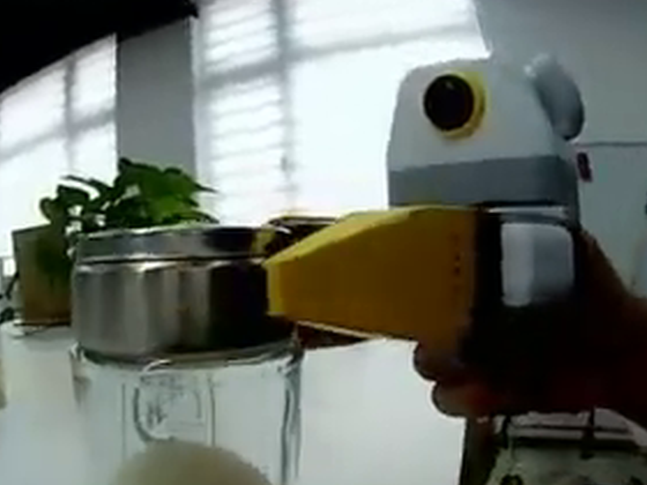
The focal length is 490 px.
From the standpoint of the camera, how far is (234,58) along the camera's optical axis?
2725 mm

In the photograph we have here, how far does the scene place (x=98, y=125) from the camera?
10.137ft

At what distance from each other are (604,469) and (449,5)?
2.26m

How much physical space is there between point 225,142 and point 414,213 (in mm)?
2773

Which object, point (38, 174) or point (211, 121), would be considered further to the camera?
point (38, 174)

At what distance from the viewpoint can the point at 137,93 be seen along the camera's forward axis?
292.1cm

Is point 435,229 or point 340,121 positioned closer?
point 435,229

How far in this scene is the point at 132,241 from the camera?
7.7 cm

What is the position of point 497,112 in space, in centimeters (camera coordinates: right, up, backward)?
(6.6, 4.9, -16.9)

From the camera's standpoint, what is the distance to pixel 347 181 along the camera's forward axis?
2.50 meters

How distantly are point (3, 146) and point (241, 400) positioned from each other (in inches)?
174.94

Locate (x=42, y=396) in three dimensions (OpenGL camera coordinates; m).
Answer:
(-0.261, -0.140, -0.383)

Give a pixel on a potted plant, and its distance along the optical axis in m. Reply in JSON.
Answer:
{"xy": [119, 204], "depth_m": 0.916}

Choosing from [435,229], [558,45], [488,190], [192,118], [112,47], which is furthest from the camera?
[112,47]

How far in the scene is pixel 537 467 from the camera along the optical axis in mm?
1717

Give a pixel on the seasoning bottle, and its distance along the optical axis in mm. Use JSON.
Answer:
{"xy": [192, 476], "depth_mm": 75}

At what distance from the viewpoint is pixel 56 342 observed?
0.73 meters

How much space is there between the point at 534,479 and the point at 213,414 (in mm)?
1972

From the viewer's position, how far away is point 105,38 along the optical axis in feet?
10.13
